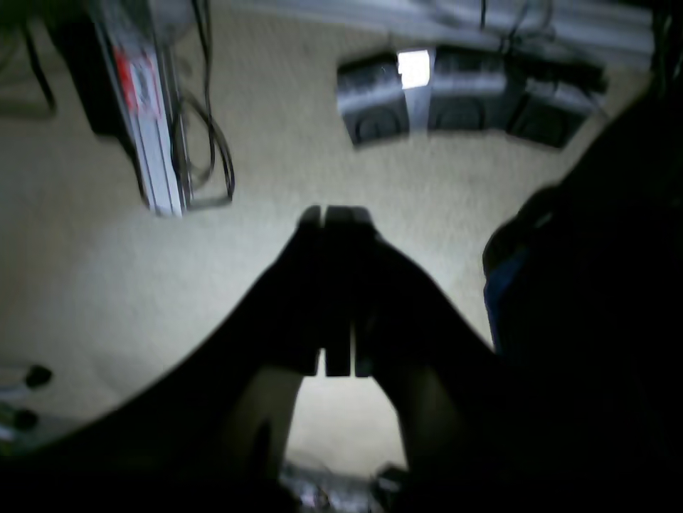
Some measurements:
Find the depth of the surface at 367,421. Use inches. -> 46.5 in.
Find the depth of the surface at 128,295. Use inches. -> 38.9 in.
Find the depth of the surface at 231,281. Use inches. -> 36.3 in.
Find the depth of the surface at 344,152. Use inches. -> 27.6 in.
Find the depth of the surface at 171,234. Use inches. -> 33.6 in.
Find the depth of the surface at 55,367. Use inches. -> 47.8 in.
